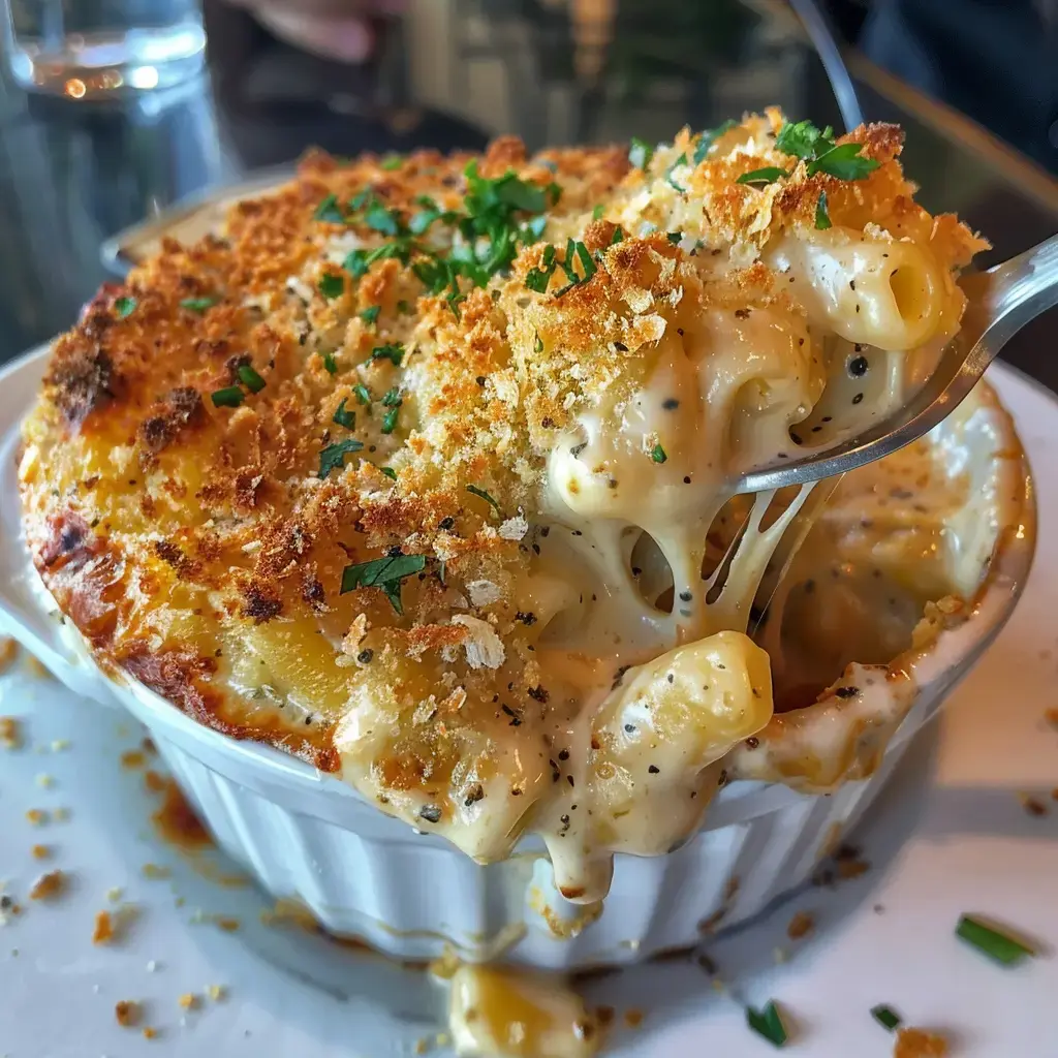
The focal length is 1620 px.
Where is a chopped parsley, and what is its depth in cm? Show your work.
Position in the image: (825, 151)
Endpoints: (779, 131), (872, 172)
Size in pixels = √((872 - 779)² + (172 - 131)²) = 102 px
Actual size ≈ 1.3 cm
Depth = focal length × actual size / size in pixels = 1620 × 1.3 / 102 = 20.6 cm
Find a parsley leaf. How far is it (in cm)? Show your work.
Position in the image: (383, 576)
Endpoints: (342, 583), (425, 567)
Size in pixels = √((425 - 342)² + (583 - 567)²) = 85 px
Actual size ≈ 1.0 cm
Depth = focal length × actual size / size in pixels = 1620 × 1.0 / 85 = 19.1 cm
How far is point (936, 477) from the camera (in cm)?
23.8
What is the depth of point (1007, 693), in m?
0.257
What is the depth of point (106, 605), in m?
0.203
